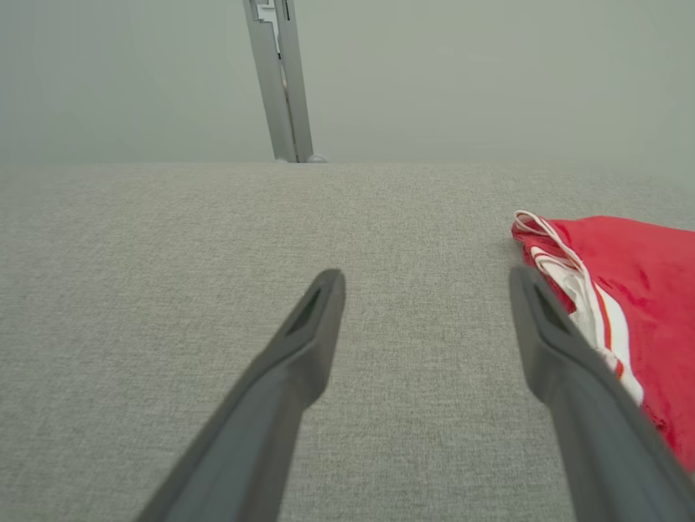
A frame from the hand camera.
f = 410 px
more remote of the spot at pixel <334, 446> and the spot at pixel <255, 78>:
The spot at pixel <255, 78>
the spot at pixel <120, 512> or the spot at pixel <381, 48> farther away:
The spot at pixel <381, 48>
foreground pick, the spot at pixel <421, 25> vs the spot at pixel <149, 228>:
The spot at pixel <149, 228>
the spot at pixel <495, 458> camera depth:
18 cm
